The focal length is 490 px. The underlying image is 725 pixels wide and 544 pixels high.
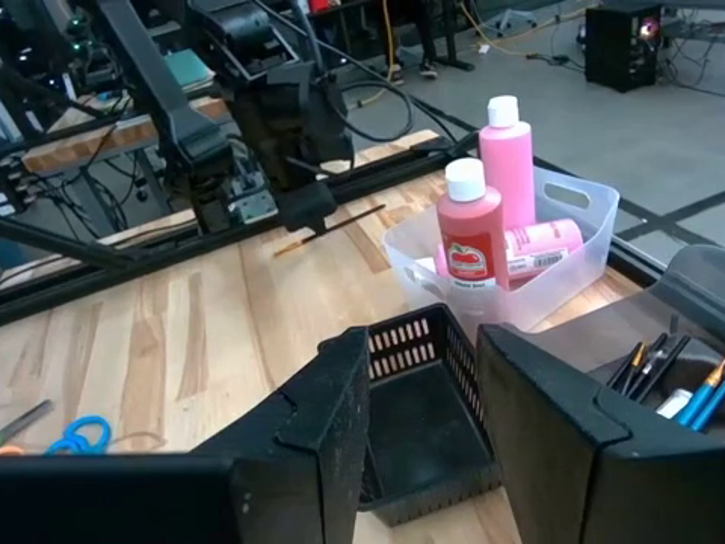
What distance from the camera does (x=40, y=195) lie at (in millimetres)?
1748

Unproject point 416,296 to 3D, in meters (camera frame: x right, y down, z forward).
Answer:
(0.052, 0.024, 0.474)

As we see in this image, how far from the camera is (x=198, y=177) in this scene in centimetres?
65.0

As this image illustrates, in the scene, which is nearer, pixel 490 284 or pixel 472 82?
pixel 490 284

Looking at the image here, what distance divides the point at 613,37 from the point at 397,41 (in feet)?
7.167

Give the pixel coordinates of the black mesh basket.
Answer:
[419, 396]

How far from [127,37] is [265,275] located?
0.322 metres

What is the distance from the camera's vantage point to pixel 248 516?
0.126 ft

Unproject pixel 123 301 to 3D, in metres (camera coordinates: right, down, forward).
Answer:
(-0.310, 0.038, 0.653)

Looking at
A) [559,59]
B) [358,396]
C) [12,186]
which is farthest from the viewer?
[559,59]

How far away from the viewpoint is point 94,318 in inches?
24.94

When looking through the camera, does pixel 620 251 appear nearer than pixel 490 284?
No

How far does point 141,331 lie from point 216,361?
13.8cm

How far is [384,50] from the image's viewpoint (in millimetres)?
4735

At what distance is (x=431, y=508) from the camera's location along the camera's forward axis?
30.8 centimetres

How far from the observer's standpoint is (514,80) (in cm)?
401.3

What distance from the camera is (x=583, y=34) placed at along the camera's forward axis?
4.260 metres

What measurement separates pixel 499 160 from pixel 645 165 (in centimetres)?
237.2
